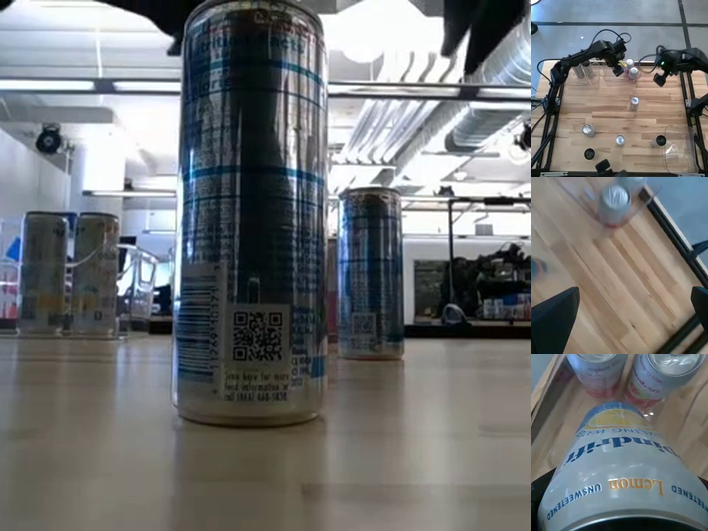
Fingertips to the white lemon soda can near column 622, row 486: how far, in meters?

0.059

